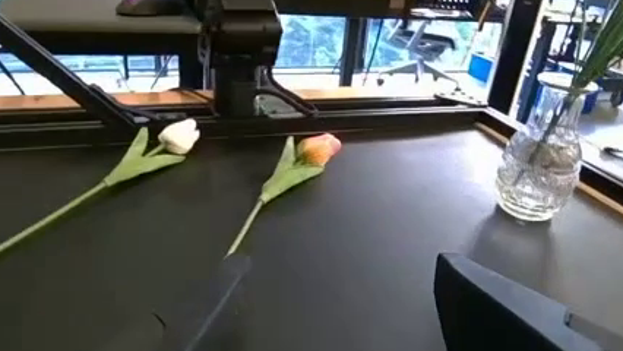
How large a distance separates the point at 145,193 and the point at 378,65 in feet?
11.656

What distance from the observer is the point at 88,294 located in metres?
0.318

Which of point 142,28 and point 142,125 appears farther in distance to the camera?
point 142,28

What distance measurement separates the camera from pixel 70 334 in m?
0.285

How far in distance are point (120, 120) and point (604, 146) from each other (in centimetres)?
341.7

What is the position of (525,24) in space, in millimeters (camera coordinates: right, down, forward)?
(1032, -728, 2303)

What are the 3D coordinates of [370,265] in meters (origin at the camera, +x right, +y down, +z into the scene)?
(0.047, 0.072, 0.377)

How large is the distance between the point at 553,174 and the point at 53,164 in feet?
1.603

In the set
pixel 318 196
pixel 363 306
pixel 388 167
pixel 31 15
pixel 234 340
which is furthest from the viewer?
pixel 31 15

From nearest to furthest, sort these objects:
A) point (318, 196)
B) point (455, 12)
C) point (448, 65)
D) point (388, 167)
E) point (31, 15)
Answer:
point (318, 196), point (388, 167), point (31, 15), point (455, 12), point (448, 65)

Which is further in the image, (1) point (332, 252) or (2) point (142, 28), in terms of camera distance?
(2) point (142, 28)

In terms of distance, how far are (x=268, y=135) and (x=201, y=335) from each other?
0.540 m

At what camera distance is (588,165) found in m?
0.557

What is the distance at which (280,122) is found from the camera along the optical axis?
60.1 centimetres

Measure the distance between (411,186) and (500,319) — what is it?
1.450ft

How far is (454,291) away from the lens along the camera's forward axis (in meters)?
0.093

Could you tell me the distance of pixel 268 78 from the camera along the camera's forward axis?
595 millimetres

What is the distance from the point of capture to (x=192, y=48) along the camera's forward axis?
2.900 ft

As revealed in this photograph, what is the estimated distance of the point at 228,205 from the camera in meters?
0.442

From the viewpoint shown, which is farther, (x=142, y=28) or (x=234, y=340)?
(x=142, y=28)

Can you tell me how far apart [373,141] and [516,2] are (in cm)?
205.3

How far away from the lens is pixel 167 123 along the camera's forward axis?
0.562m

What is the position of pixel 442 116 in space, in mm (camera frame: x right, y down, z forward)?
(192, -86, 699)
